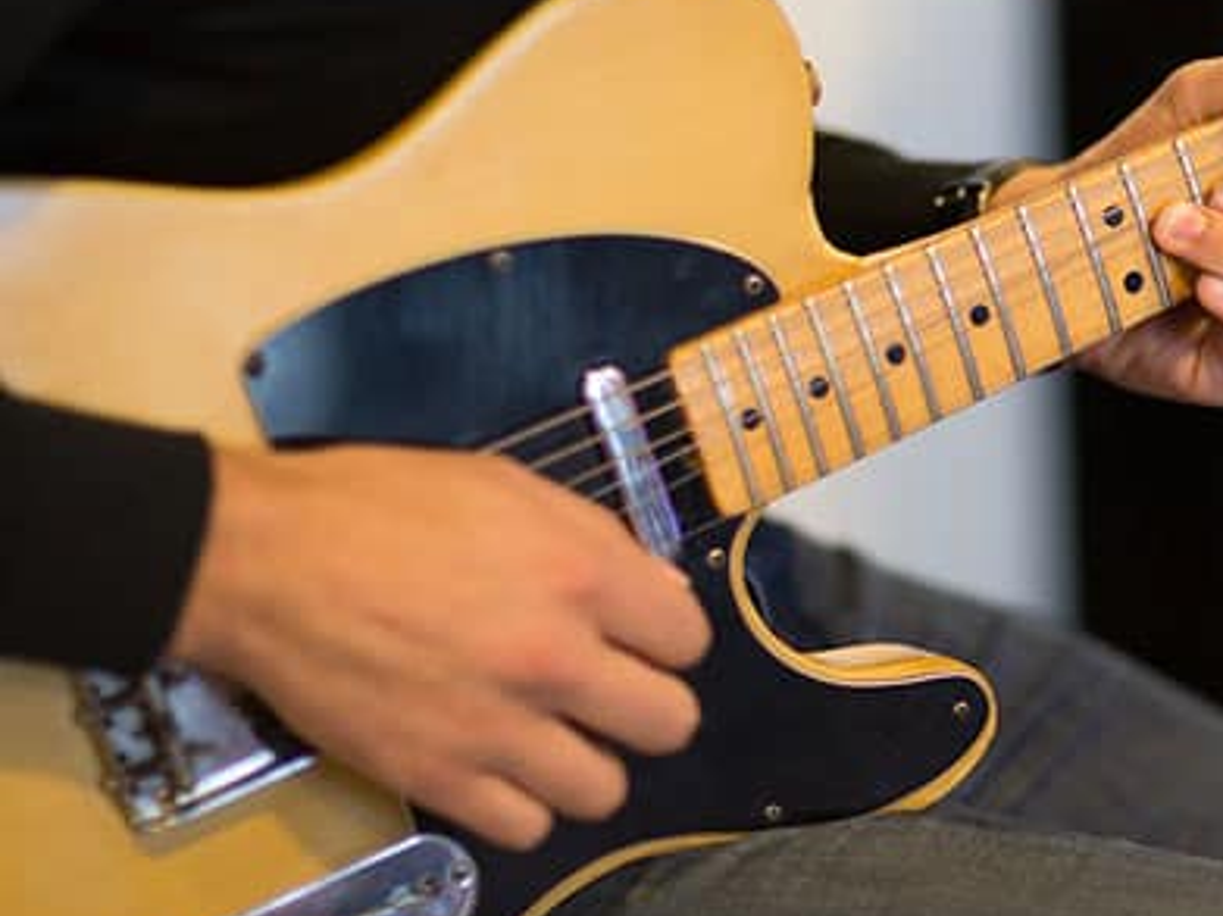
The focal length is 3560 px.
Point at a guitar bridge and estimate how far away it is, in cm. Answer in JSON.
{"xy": [179, 745], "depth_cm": 106.5}
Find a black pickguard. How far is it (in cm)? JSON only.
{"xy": [527, 376], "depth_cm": 109.6}
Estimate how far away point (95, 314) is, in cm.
105.0
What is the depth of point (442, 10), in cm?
112.6
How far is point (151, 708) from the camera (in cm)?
106.1
